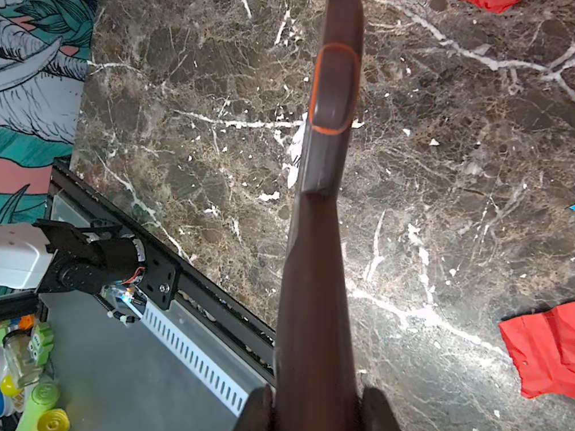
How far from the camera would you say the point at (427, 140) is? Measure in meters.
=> 0.349 meters.
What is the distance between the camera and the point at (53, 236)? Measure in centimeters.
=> 51.2 centimeters.
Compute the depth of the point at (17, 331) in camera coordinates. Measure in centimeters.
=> 86.7 centimeters.
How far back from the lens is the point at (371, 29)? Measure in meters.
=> 0.375 meters.
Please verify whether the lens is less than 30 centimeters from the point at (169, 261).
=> No.
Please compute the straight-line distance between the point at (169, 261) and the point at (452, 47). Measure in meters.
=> 0.448 meters.
